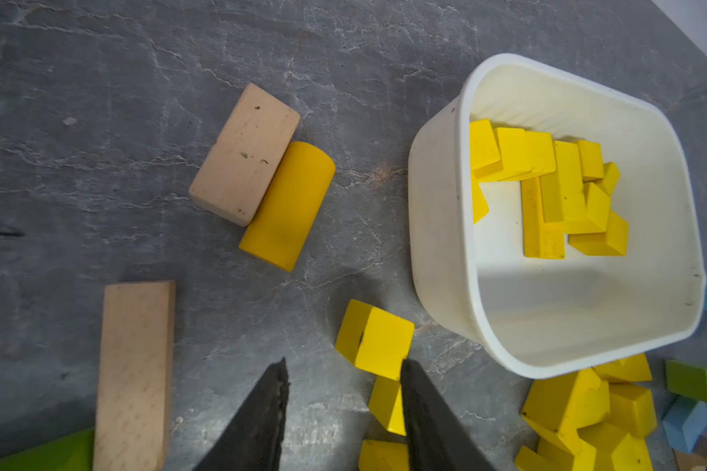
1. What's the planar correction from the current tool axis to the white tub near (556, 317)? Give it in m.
You'd move 0.178 m right and 0.078 m down.
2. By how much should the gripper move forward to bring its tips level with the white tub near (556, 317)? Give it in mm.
About 105 mm along the axis.
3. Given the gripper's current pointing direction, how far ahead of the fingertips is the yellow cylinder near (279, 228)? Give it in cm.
Approximately 5.8 cm.
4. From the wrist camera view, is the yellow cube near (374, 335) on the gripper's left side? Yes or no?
no
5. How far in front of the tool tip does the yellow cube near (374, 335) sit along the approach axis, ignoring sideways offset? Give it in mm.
It's 41 mm.
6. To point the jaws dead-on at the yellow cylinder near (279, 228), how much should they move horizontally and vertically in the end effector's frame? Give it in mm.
It's 29 mm left and 24 mm up.
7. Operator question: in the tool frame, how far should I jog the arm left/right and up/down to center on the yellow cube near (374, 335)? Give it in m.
You'd move 0.019 m right and 0.027 m down.
